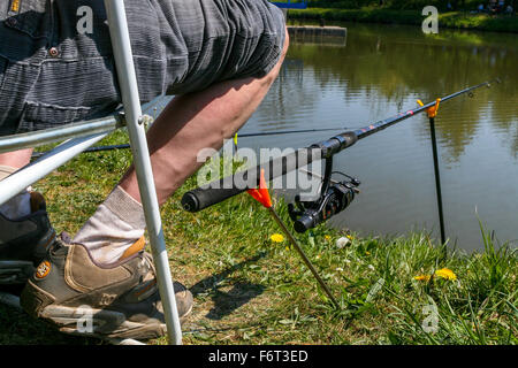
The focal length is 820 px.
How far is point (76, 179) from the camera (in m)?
2.334
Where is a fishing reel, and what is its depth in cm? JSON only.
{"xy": [325, 201], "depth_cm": 156.1}
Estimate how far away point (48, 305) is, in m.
1.270
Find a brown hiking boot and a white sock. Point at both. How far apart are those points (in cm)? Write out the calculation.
Brown hiking boot: at (99, 294), depth: about 128.8 cm
White sock: at (113, 228), depth: about 125.6 cm
Gap across the image: about 11.0 cm
Depth gap = 128.8 - 125.6 = 3.2 cm
Distance = sqrt(gap across the image^2 + depth gap^2) = sqrt(11.0^2 + 3.2^2) = 11.5 cm
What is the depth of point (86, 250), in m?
1.260
